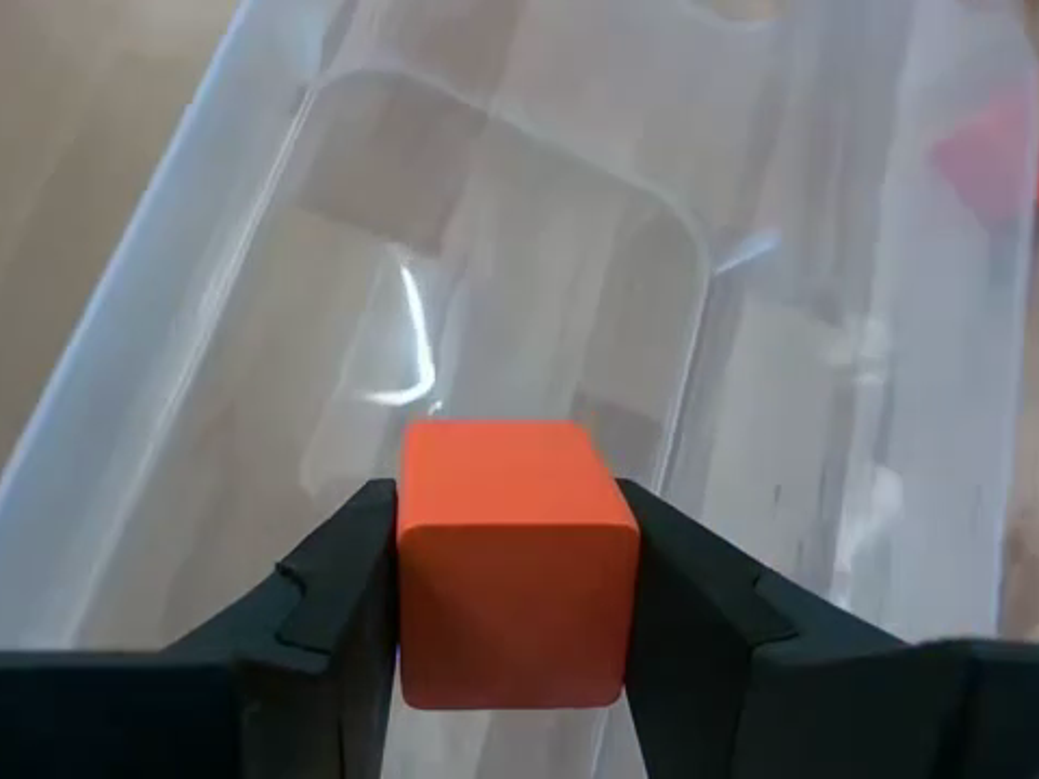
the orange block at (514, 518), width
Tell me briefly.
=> Just about 1.1 inches.
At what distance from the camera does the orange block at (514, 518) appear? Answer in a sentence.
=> It's roughly 3.2 inches from the lens.
